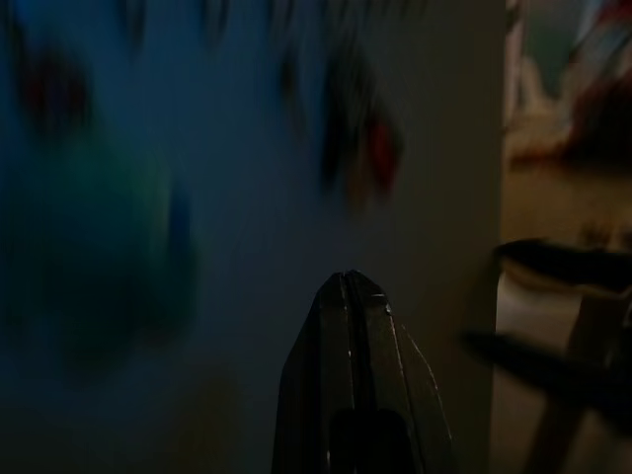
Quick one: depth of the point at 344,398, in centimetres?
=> 7
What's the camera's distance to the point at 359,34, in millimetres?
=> 257
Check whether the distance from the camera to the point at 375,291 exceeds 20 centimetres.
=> no
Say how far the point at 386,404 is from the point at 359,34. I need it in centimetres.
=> 25
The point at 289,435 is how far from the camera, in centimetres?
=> 7
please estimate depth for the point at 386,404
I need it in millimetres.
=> 70
